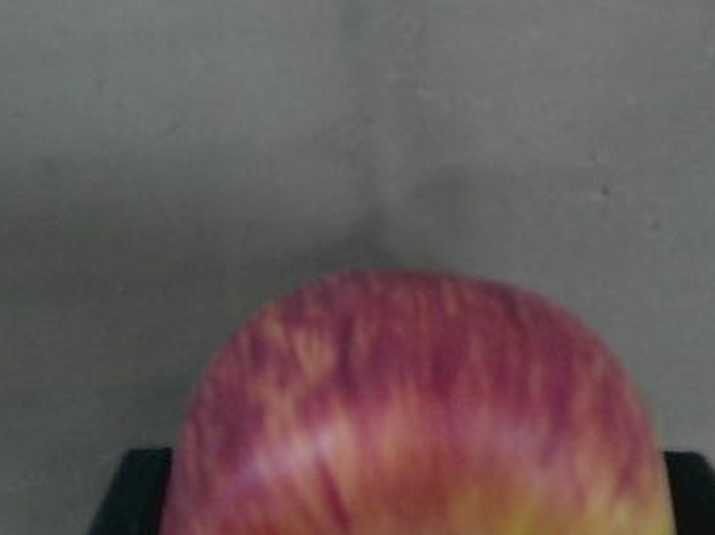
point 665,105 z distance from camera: 5.8 in
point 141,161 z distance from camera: 5.9 in
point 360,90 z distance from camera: 5.8 in
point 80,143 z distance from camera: 5.9 in
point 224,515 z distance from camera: 4.4 in
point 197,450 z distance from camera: 4.7 in
